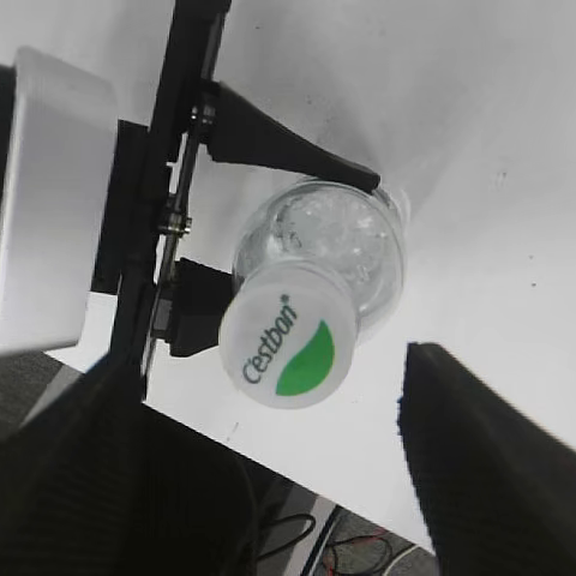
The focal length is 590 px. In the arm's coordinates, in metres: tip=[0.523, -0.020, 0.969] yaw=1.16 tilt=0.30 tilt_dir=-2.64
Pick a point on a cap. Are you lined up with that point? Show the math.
Cap: at (288, 335)
Going straight down, the gripper lands at: (289, 360)
Error right in the picture ≈ -0.001 m
Error up in the picture ≈ 0.006 m
Picture right, in the arm's axes = (cos(yaw), sin(yaw)) = (cos(1.16), sin(1.16)) = (0.399, 0.917)
Picture up, in the arm's axes = (-sin(yaw), cos(yaw)) = (-0.917, 0.399)
Move = error right * picture right + error up * picture up = -0.001 * (0.399, 0.917) + 0.006 * (-0.917, 0.399) = (-0.006, 0.001) m
Target = tip + move = (0.523, -0.020) + (-0.006, 0.001) = (0.517, -0.019) m
Distance to move = sqrt((-0.006)^2 + 0.001^2) = 0.006 m
Lined up (within 0.02 m)? 0.006 < 0.02, so yes
